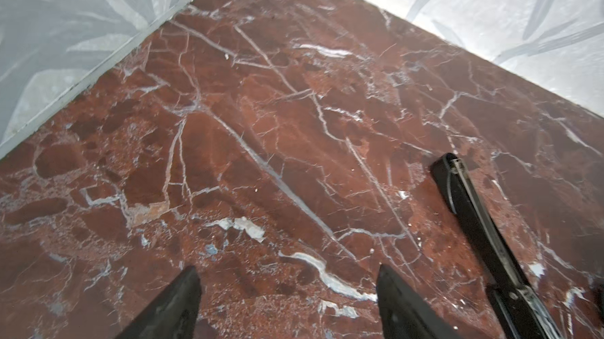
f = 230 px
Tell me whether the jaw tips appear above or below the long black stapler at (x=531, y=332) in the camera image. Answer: above
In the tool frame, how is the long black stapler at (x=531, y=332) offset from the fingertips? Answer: right 0.227 m, down 0.149 m, forward 0.053 m
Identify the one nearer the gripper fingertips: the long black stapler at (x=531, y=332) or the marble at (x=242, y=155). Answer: marble
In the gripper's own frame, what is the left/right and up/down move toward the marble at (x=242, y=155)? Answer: left 0.047 m, down 0.032 m
